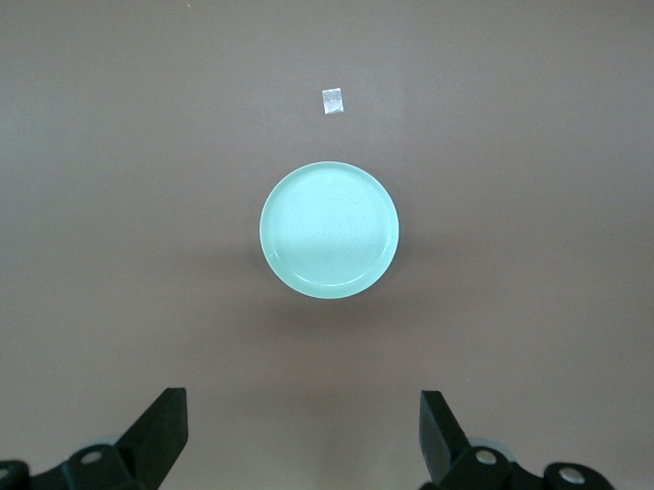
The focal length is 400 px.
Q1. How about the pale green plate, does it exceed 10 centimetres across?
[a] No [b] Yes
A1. b

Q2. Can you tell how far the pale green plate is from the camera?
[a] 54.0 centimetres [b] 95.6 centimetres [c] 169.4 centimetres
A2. a

